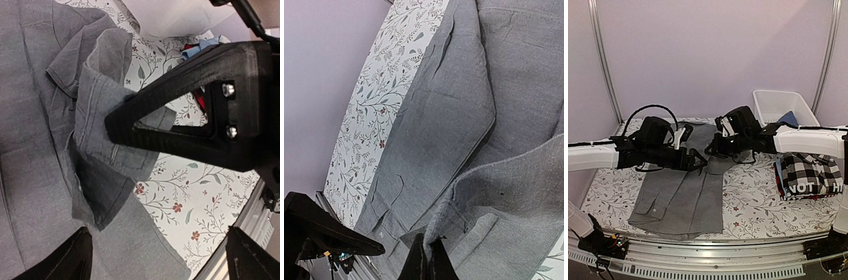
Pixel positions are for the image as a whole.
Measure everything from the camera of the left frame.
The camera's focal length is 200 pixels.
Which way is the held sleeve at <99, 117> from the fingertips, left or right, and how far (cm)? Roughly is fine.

3 centimetres to the left.

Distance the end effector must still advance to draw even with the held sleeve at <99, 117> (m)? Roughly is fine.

0.04 metres.

